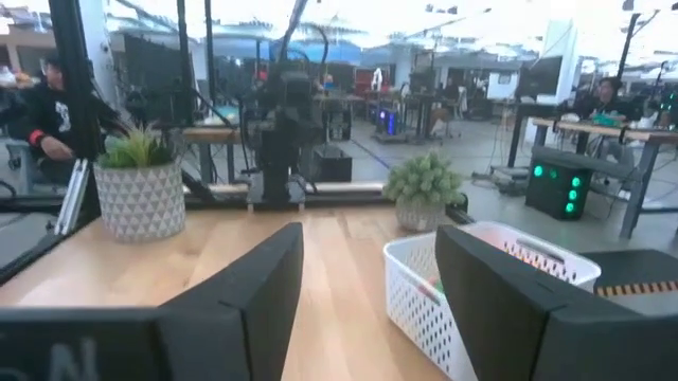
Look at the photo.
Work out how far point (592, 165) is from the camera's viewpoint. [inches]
Estimated at 117.8 inches.

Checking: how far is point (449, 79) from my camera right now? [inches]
191.0 inches.

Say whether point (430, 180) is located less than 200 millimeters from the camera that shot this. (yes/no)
no

